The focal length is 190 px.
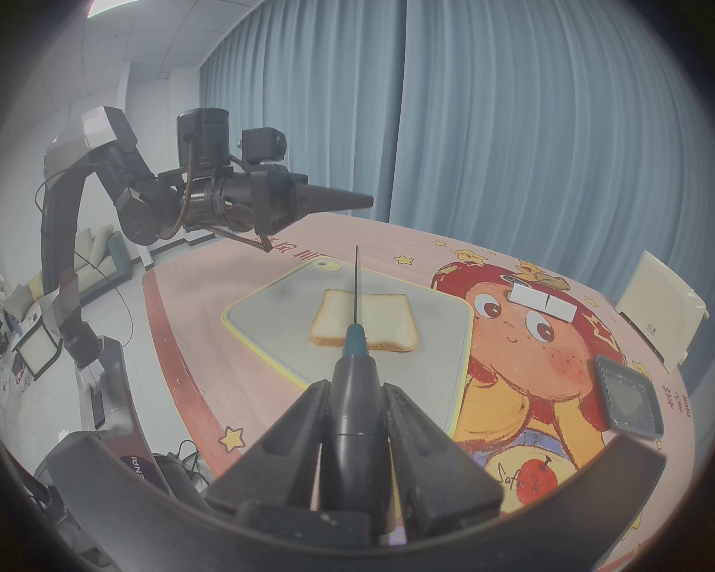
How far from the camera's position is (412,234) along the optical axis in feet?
1.609

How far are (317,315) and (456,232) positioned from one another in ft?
3.165

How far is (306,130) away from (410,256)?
1286 mm

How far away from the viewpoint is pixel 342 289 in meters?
0.254

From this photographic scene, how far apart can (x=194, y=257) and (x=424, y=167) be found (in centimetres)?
100.6

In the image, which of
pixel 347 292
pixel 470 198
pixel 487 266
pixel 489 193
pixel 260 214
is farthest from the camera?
pixel 470 198

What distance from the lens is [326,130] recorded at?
1004mm

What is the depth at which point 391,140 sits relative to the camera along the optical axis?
838mm

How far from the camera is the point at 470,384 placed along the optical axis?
0.141 metres

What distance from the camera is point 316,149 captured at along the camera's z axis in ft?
3.688

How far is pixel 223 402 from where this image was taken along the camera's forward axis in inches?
4.64

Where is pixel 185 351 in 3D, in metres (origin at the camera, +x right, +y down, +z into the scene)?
(-0.173, 0.066, 0.150)

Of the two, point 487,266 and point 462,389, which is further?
point 487,266

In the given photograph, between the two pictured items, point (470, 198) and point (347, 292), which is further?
point (470, 198)

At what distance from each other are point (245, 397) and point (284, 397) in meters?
0.032

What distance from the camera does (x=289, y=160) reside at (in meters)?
1.260

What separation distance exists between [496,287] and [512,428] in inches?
9.26

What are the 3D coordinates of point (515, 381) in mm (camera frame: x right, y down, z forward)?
(147, 89, 137)

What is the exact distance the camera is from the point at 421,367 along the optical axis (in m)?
0.154

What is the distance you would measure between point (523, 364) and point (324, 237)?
417 mm

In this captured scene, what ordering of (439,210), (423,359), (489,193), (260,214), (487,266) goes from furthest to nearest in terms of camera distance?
(439,210) > (489,193) > (487,266) > (423,359) > (260,214)

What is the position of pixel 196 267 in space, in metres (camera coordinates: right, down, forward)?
(-0.300, -0.034, 0.299)
